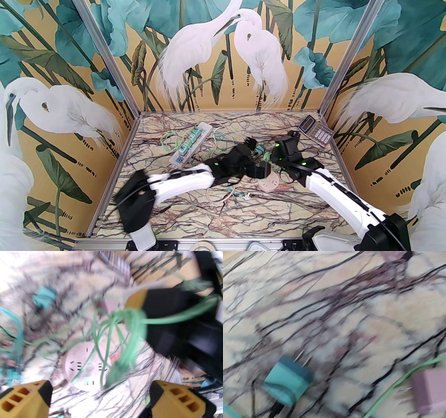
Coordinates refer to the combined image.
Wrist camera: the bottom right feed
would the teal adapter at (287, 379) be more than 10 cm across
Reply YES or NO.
NO.
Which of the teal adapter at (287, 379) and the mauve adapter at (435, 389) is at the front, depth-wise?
mauve adapter
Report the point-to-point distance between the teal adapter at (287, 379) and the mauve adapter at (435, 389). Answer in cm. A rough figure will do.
15
